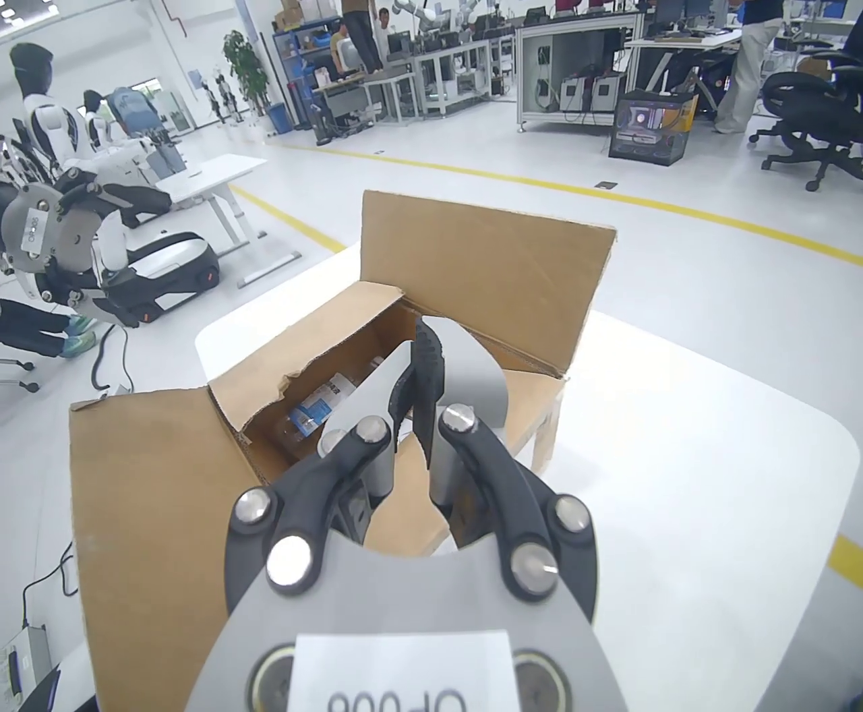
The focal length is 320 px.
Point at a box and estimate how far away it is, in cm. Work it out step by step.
Pixel: (651, 127)
Opposite edges: (615, 118), (689, 131)
Size in pixels = √((689 - 615)² + (131 - 118)²) = 75 px
Physical size ≈ 50.4 cm
Depth = focal length · physical size / size in pixels = 320 · 50.4 / 75 = 215.0 cm
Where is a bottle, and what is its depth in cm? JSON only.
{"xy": [304, 419], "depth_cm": 42.6}
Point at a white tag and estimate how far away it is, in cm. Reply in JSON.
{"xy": [445, 671], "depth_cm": 4.9}
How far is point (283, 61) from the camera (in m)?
5.044
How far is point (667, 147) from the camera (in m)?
2.087
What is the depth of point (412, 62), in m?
4.117
